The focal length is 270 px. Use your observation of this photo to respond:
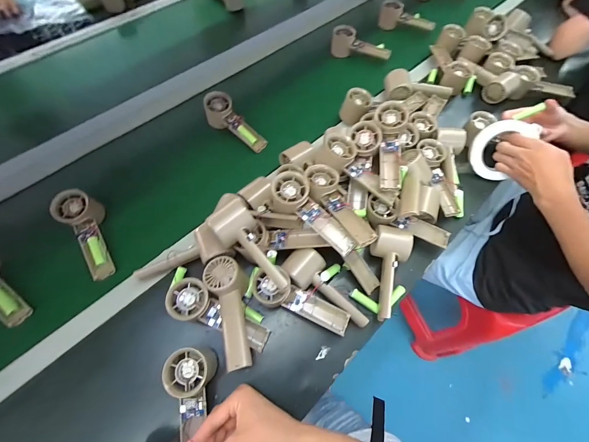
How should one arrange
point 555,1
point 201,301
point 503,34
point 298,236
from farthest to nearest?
point 555,1
point 503,34
point 298,236
point 201,301

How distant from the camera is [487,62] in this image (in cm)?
69.2

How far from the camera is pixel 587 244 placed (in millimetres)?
456

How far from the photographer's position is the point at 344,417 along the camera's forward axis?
1.698ft

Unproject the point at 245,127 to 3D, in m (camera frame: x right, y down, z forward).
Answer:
(-0.108, -0.201, 0.586)

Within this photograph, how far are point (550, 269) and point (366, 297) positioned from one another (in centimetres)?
43.8

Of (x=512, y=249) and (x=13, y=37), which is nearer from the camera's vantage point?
(x=512, y=249)

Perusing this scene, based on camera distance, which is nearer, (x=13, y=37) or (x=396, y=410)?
(x=13, y=37)

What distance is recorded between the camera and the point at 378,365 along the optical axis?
3.974 feet

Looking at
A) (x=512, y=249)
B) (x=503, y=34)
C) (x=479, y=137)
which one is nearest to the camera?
(x=479, y=137)

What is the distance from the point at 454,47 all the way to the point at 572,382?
135.0 cm

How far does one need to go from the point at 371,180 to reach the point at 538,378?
126.7 centimetres

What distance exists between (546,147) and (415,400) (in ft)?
3.533

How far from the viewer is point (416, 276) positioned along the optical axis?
486mm

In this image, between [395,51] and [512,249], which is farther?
[395,51]

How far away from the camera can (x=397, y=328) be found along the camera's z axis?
1.237 metres

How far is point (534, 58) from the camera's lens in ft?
2.477

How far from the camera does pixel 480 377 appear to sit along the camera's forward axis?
3.517 feet

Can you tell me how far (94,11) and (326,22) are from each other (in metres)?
0.649

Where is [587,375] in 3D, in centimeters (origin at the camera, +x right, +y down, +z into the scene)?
(116.7, 61.5, 108.7)

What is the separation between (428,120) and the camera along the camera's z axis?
57.4 cm

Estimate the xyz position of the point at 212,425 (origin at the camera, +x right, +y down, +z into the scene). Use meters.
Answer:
(-0.100, 0.248, 0.329)
